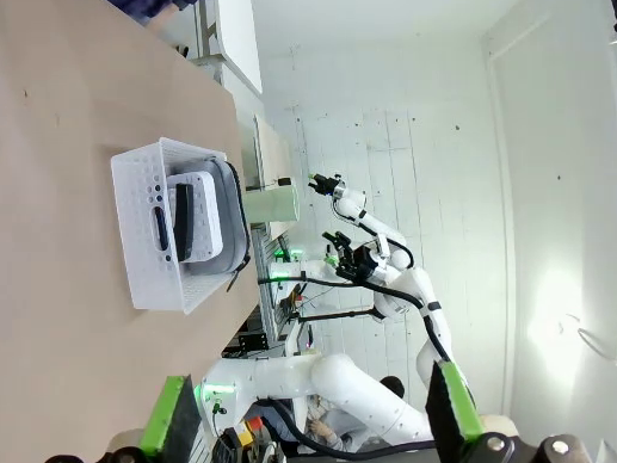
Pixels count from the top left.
**Question:** Range to the basket at pixel (142, 232) in meters? A rough figure will do.
**Answer:** 0.5 meters.

**Question:** The point at (357, 99): less than 8 meters from camera?
**Answer:** Yes.

**Question:** Camera-to-point at (476, 438) range in meters? A rough figure will do.
**Answer:** 0.1 meters.

**Question:** I'd like to know which is nearer the camera: the point at (84, 218) or the point at (565, 284).
**Answer:** The point at (84, 218).

**Question:** For the point at (606, 233) and the point at (541, 403), whose distance to the camera is larger?
**Answer:** The point at (541, 403).

**Question:** Where along the depth axis is the point at (537, 390), counting from the camera in meters? A rough figure will do.
**Answer:** 3.2 meters.

